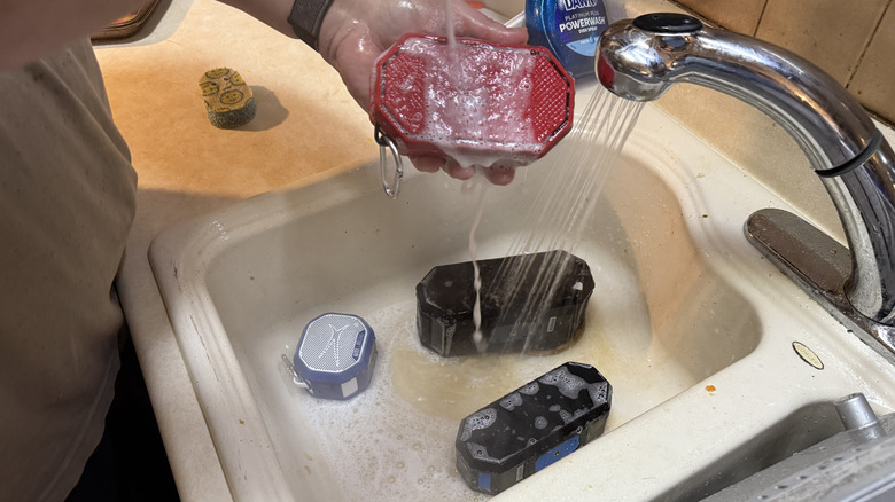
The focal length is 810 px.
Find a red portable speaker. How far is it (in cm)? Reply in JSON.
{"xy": [471, 101], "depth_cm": 57.2}
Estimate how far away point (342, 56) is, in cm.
64.1
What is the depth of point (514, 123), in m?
0.560
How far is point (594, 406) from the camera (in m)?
0.595
